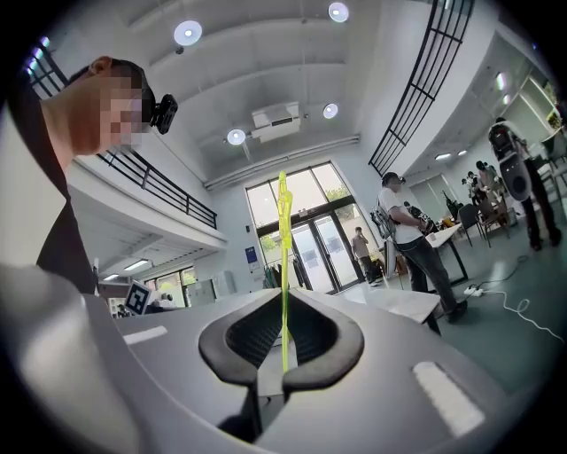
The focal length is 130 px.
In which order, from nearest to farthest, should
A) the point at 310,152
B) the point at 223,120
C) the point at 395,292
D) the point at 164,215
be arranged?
the point at 395,292 < the point at 164,215 < the point at 223,120 < the point at 310,152

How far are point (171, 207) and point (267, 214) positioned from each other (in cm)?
282.0

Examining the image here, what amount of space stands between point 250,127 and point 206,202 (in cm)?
295.8

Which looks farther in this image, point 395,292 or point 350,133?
point 350,133

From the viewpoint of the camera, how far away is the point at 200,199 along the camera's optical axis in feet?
12.316

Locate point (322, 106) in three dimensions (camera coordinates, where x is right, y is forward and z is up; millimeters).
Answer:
(1367, 3944, 4325)

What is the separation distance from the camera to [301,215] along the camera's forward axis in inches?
168.22

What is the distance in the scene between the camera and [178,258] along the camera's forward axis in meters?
3.798

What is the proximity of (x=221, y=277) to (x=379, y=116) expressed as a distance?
6.686 metres

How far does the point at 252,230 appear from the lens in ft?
13.206

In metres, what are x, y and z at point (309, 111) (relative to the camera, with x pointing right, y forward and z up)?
(0.896, 4.028, 4.115)

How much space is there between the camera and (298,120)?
3.625 meters

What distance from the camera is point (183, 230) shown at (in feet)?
7.888

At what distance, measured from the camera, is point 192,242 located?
8.982 feet

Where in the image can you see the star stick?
(282, 258)

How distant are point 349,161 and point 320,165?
1.140 m

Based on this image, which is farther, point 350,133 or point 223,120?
point 350,133

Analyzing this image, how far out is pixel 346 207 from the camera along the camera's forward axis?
14.008 ft
